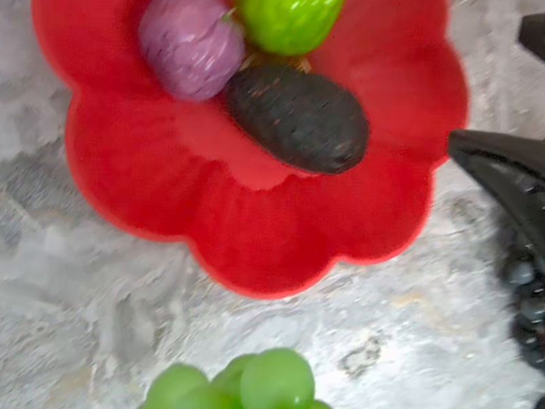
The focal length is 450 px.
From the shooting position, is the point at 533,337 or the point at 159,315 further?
the point at 533,337

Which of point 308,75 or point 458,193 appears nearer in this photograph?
point 308,75

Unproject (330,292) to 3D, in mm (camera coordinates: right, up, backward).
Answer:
(42, -57, -319)

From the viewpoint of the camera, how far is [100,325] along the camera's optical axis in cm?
28.4

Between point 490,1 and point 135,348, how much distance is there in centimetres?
36.8

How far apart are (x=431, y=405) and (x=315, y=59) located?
0.255 m

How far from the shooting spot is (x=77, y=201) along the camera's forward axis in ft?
0.926

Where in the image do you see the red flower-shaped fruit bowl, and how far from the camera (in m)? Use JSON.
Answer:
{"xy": [135, 182], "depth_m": 0.260}

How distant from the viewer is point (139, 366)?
288 mm

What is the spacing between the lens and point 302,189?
30.9 cm

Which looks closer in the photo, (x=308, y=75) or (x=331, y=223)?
(x=308, y=75)

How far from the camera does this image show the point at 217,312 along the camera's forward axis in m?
0.300

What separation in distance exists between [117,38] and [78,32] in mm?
24

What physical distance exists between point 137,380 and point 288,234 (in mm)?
119

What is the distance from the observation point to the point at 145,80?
28.0 cm

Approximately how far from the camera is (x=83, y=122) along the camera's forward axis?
24.0 centimetres

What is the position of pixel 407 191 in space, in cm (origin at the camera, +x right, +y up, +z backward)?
(9.0, 0.8, -29.2)

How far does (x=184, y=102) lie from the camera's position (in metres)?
0.294
